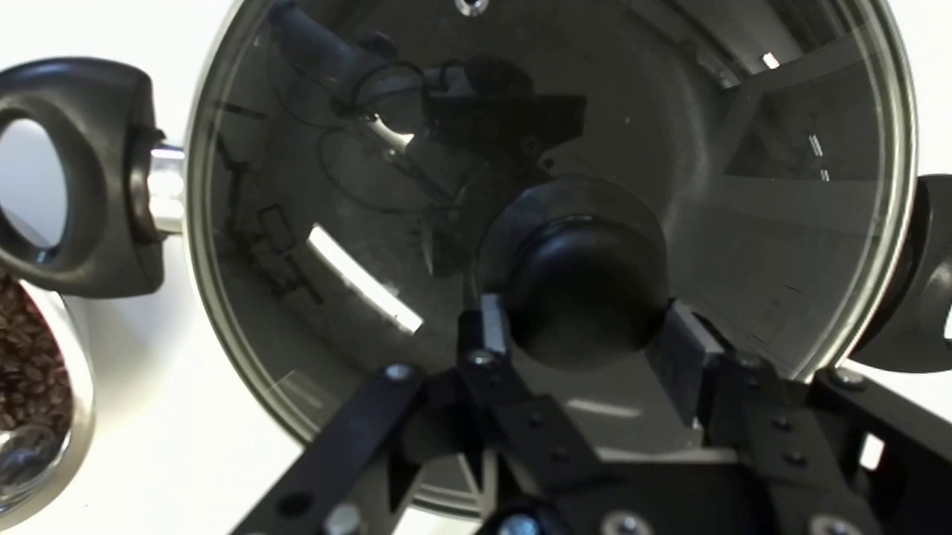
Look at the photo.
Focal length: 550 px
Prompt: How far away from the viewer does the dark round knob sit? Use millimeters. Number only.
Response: 147

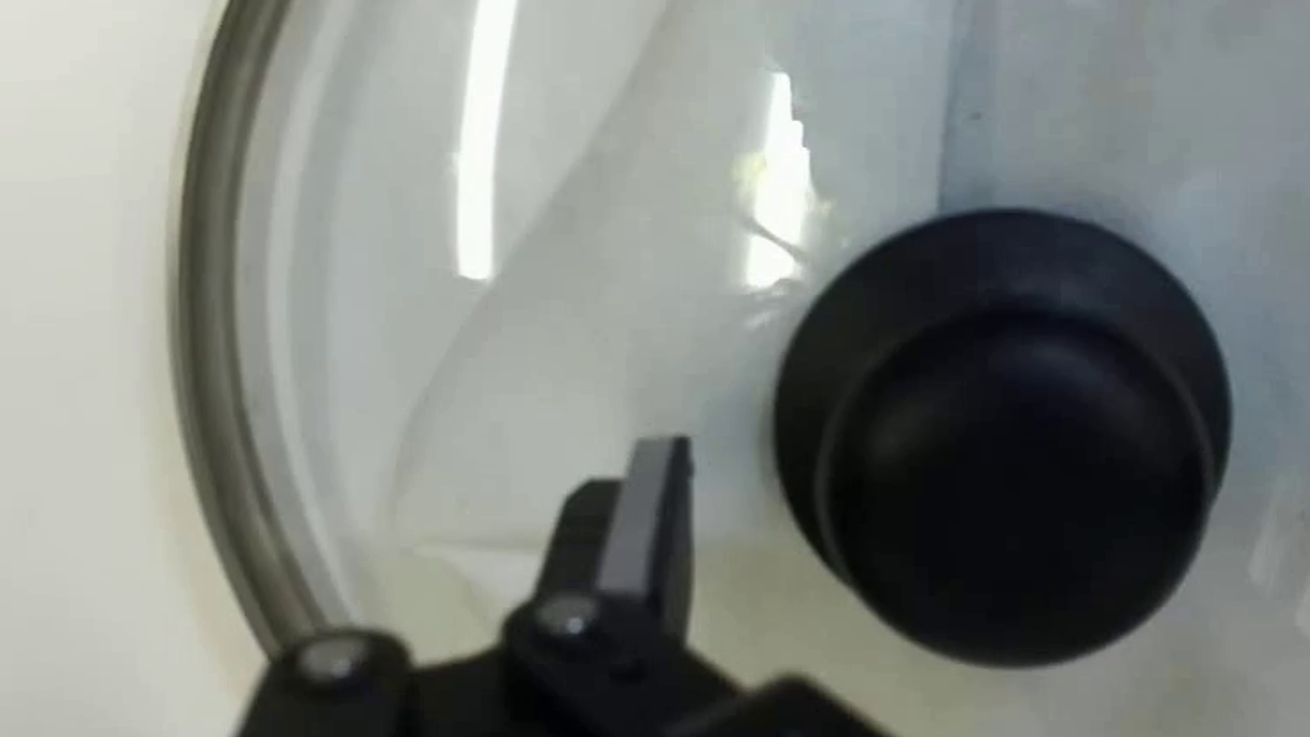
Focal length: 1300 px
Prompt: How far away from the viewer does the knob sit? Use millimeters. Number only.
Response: 177

